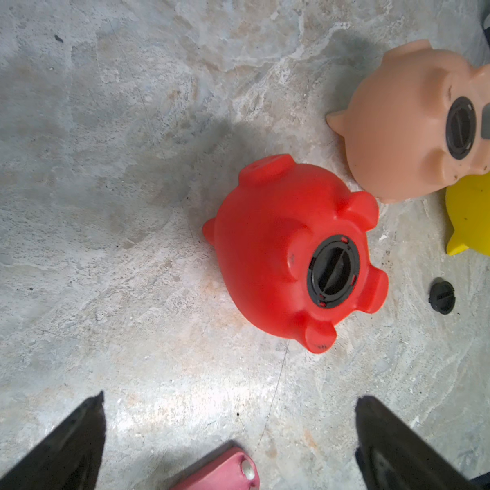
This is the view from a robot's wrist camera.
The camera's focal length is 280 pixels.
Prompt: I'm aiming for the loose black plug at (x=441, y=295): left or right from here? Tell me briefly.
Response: Right, I think.

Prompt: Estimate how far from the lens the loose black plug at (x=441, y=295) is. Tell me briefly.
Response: The depth is 333 mm.

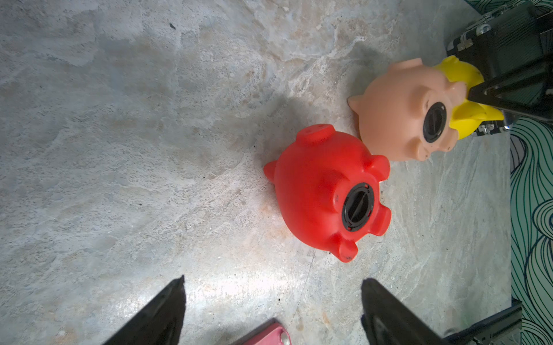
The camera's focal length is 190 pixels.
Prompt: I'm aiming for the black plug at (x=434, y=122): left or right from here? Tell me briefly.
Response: Right, I think.

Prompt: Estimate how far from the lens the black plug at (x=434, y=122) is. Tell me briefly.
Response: The depth is 224 mm.

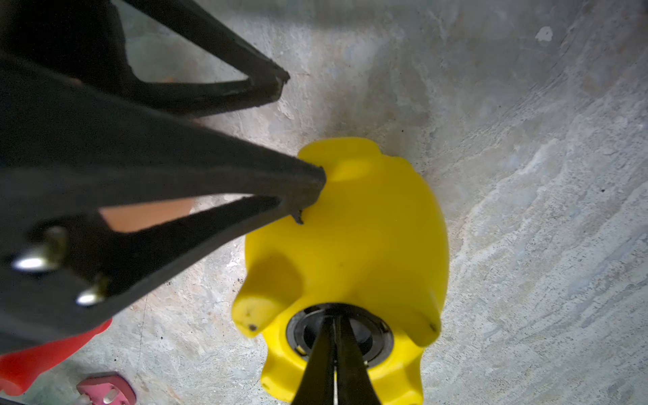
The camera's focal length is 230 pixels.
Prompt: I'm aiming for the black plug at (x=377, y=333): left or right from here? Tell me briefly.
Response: Right, I think.

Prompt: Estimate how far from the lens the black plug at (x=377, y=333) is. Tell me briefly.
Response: The depth is 91 mm.

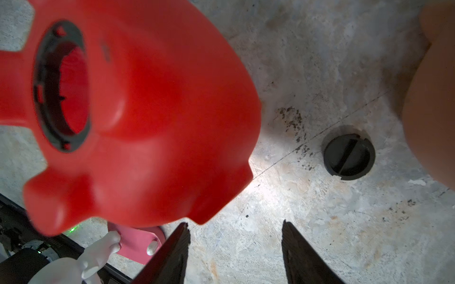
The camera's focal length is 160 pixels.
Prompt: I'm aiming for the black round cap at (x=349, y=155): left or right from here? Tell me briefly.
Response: Right, I think.

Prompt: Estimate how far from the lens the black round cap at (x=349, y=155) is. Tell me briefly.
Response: The depth is 127 mm.

